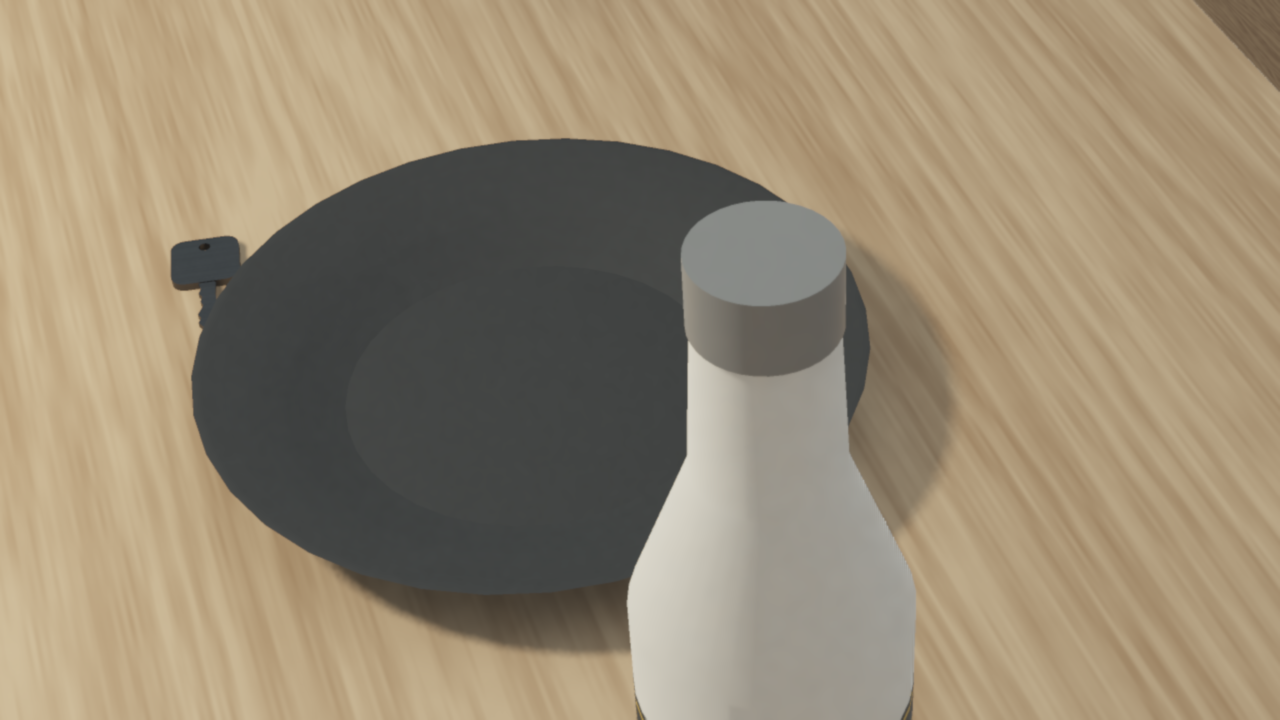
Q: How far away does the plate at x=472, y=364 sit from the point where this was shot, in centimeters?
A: 74.9 centimetres
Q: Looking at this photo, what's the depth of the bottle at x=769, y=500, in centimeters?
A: 44.9 centimetres
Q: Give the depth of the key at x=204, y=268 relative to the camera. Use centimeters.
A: 79.4 centimetres
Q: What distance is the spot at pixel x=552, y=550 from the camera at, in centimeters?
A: 67.8 centimetres
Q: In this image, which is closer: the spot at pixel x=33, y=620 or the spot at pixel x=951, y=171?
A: The spot at pixel x=33, y=620
